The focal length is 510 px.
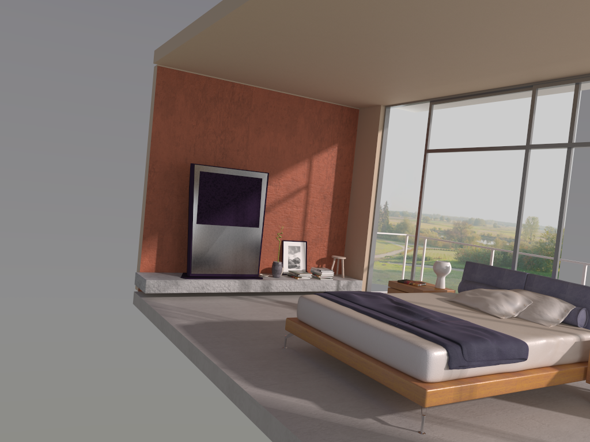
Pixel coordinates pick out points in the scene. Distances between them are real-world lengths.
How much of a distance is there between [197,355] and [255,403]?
4.09 feet

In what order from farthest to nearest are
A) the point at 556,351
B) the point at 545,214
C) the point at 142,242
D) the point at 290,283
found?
the point at 545,214
the point at 290,283
the point at 142,242
the point at 556,351

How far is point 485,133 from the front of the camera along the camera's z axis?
24.2 m

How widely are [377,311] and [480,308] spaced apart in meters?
1.25

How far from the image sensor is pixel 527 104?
23.8 metres

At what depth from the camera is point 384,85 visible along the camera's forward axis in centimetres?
693

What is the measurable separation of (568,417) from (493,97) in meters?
4.44

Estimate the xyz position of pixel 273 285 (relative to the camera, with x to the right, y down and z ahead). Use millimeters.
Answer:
(-321, 962, 7584)

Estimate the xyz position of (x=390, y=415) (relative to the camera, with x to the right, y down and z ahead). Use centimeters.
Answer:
(71, 143, 376)

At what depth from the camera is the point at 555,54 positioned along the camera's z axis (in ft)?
16.3

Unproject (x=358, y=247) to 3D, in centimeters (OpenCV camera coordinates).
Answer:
(106, 44, 859)

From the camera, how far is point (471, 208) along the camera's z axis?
24.4 m

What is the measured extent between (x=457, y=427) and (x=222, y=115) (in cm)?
542

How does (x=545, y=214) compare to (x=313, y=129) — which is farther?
(x=545, y=214)

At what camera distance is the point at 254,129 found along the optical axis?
784 centimetres

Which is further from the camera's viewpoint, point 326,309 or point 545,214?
point 545,214

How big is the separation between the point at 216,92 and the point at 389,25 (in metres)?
3.49

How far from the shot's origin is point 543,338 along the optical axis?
4240mm

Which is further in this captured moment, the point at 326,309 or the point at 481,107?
the point at 481,107

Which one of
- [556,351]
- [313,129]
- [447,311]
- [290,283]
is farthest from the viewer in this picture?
[313,129]

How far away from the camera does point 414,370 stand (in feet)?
12.0

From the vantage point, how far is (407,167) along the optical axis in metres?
24.8

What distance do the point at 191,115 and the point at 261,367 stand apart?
414 cm
